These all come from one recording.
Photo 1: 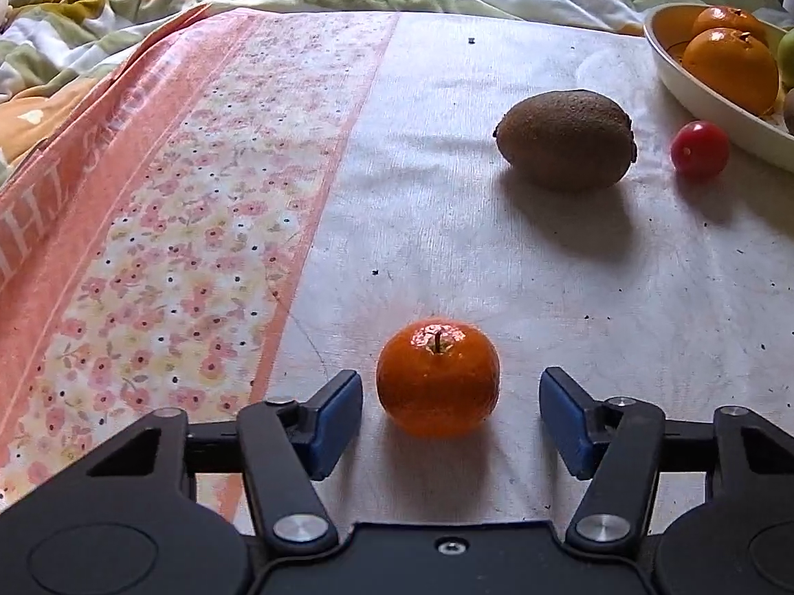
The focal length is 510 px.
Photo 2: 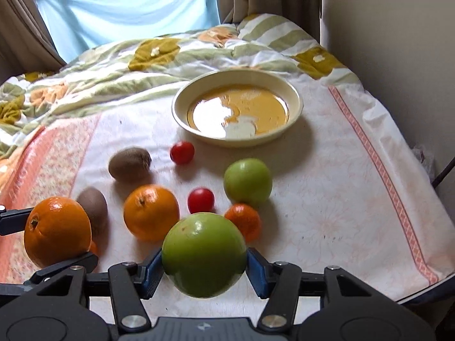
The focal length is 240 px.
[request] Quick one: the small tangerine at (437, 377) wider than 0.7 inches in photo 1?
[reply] yes
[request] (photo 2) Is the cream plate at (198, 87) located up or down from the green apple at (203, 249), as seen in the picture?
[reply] up
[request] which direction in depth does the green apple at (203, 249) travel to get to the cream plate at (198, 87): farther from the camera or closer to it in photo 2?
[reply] farther
